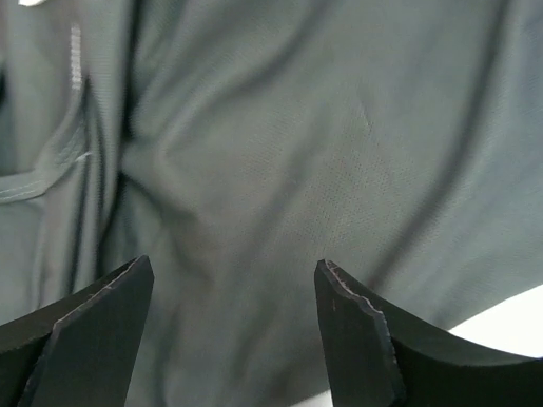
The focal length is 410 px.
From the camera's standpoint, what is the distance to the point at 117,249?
18.5 centimetres

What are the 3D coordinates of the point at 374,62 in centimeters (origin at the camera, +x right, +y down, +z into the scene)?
(4.3, -5.9, 17.9)

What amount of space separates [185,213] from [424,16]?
0.432 feet

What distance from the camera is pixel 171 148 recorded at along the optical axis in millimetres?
186

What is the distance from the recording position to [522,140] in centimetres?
17.1

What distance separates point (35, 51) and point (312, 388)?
0.206m

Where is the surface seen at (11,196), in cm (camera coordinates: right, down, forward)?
(-12.8, -0.3, 19.5)

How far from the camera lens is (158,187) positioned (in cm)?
18.2

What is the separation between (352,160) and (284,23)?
0.067 meters

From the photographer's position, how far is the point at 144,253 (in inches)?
7.38

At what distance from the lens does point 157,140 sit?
18.5cm

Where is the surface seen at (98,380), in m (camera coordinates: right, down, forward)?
(-0.042, 0.043, 0.095)

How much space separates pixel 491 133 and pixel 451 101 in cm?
2.0

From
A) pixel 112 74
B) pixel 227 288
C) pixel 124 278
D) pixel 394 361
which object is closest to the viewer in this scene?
pixel 394 361

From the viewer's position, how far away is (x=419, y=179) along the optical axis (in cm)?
17.5

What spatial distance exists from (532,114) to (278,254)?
0.384ft

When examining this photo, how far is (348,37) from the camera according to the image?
18.1 centimetres

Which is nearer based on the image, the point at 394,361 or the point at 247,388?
the point at 394,361

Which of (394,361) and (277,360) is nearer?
(394,361)

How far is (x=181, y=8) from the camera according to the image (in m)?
0.169

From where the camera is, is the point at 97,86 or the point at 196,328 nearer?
the point at 97,86

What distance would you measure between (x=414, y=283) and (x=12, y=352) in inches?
5.89

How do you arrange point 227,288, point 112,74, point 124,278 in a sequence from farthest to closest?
point 227,288
point 112,74
point 124,278
